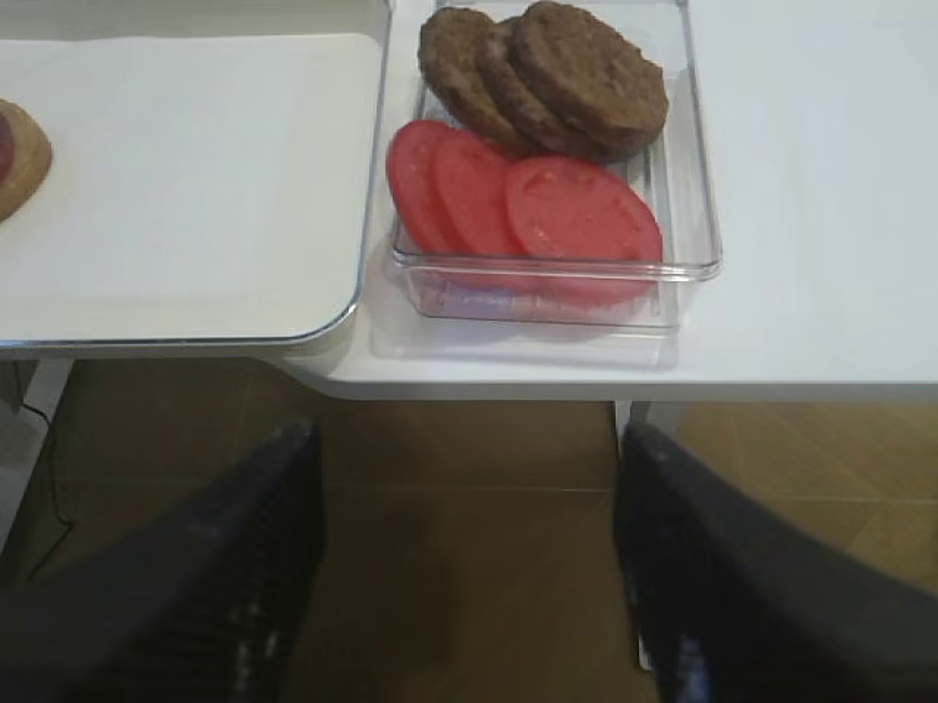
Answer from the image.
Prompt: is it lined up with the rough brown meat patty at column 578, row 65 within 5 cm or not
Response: No.

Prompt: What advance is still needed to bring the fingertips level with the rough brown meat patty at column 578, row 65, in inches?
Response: 10 in from the fingertips.

